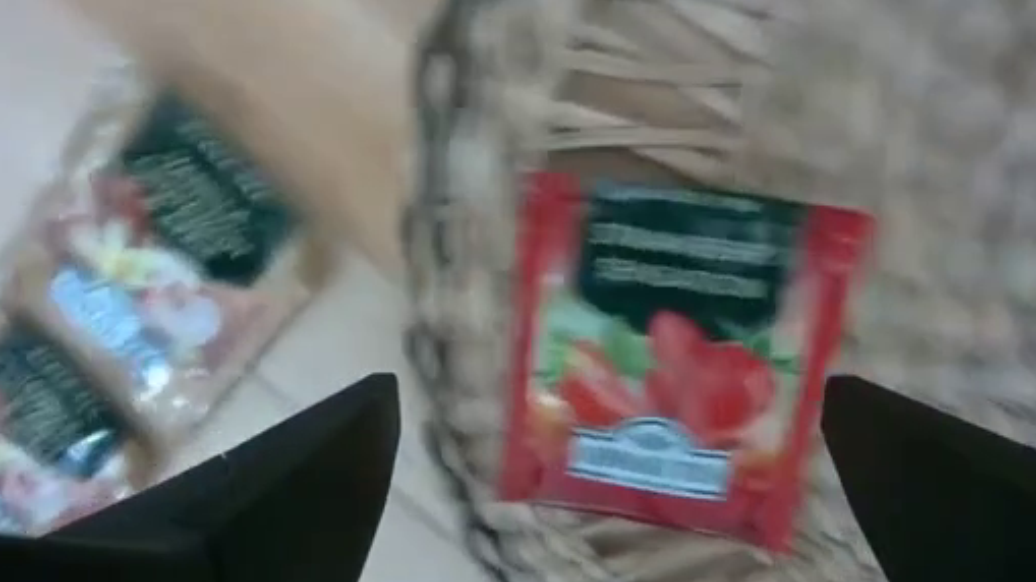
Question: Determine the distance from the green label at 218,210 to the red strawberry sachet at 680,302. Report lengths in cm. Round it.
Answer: approx. 11cm

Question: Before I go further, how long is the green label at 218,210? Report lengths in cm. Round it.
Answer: approx. 4cm

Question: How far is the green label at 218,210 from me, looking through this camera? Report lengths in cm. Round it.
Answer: approx. 15cm

